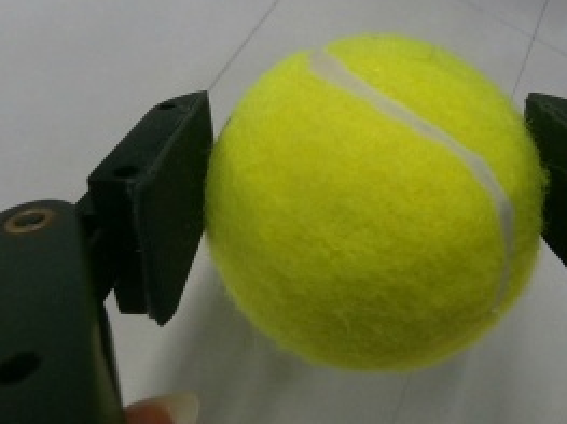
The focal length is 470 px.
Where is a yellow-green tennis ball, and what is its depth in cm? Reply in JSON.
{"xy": [376, 186], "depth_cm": 7.7}
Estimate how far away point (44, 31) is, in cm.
14.5
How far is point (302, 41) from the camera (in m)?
0.164
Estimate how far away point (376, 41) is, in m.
0.094
